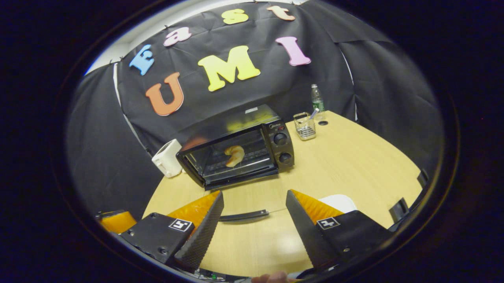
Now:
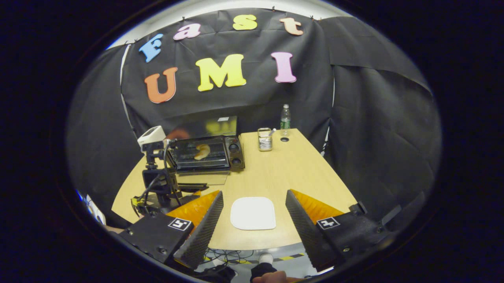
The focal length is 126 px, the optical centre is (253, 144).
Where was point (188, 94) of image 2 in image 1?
[199, 97]
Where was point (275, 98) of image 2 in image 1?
[296, 83]
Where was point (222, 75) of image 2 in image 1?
[232, 69]
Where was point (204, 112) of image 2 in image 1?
[222, 113]
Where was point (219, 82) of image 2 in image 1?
[230, 77]
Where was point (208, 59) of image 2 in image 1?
[211, 56]
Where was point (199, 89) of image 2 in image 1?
[210, 89]
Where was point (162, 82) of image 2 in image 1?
[166, 91]
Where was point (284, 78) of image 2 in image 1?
[298, 61]
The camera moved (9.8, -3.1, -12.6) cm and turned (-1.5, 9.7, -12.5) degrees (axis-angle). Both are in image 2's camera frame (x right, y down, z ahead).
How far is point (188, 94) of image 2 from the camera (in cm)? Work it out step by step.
Same point in image 1: (199, 97)
Lens distortion: too large to triangulate
Estimated depth ~ 78.1 cm
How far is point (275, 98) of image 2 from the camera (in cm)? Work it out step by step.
Same point in image 1: (296, 83)
Lens distortion: too large to triangulate
Estimated depth ~ 87.5 cm
